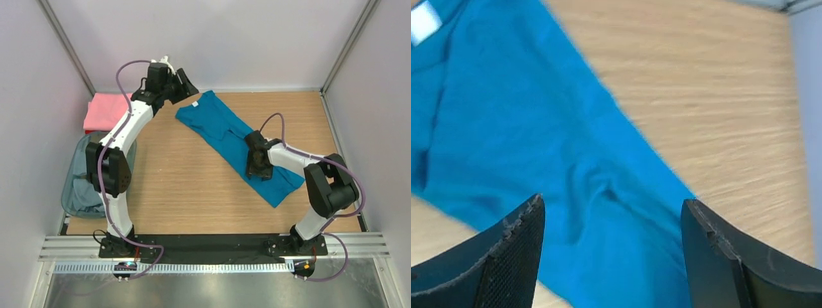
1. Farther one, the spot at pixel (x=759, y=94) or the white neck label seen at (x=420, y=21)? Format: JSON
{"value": "spot at pixel (x=759, y=94)"}
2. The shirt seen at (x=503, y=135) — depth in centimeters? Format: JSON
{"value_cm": 36.1}
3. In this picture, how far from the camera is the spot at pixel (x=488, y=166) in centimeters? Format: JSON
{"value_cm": 35.0}
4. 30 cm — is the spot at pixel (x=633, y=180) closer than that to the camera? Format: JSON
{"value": false}
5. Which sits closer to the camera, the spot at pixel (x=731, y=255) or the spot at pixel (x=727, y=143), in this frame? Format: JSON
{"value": "spot at pixel (x=731, y=255)"}
